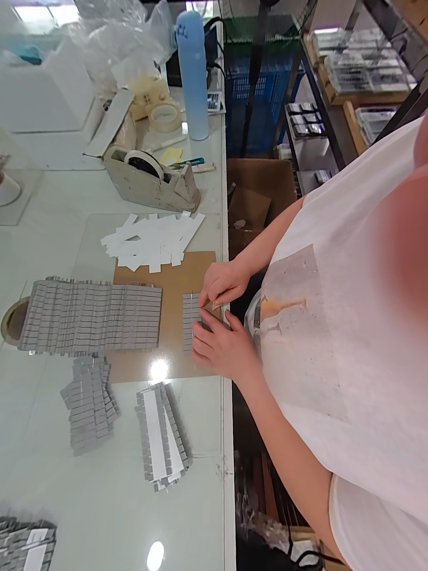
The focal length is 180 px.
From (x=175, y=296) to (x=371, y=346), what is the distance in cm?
32.8

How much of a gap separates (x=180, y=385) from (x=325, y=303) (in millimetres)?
294

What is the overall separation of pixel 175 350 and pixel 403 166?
0.407 meters

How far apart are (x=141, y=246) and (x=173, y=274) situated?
0.110 metres

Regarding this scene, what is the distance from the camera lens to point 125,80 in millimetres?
563

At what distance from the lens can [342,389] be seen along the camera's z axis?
0.184 metres

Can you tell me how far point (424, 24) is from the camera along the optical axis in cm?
41.1

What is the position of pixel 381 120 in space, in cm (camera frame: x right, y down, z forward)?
(60.2, -59.3, 65.0)

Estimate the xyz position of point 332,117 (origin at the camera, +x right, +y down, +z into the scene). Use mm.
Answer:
(522, -742, 796)

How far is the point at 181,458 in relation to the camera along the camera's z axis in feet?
0.964

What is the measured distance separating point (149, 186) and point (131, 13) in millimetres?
999

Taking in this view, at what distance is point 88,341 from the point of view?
0.334 metres

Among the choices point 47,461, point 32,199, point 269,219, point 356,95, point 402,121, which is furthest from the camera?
point 269,219

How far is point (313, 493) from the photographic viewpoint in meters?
0.230

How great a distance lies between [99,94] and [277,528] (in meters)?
1.444

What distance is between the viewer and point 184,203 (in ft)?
1.512

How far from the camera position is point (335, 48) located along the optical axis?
2.831ft

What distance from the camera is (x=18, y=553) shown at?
26.3 cm

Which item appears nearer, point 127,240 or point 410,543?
point 410,543

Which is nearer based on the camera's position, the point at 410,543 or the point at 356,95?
the point at 410,543

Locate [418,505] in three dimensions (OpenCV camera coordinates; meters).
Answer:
(0.148, 0.160, 0.131)

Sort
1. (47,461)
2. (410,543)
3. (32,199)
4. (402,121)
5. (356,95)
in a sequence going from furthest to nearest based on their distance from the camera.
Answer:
1. (356,95)
2. (32,199)
3. (402,121)
4. (47,461)
5. (410,543)
